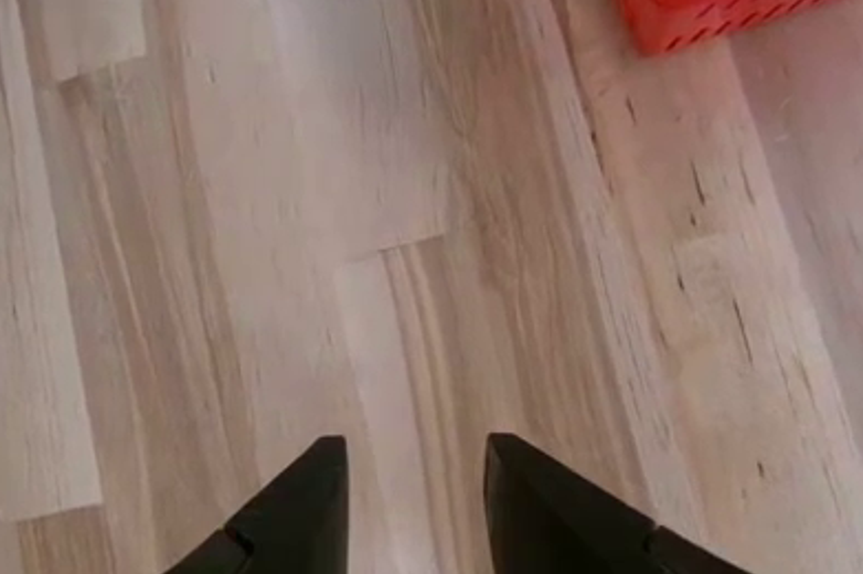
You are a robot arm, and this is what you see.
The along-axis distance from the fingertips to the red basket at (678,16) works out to 11.1 cm.
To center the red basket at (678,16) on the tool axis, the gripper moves 7.4 cm right and 7.0 cm up.
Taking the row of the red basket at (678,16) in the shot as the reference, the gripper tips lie below it.
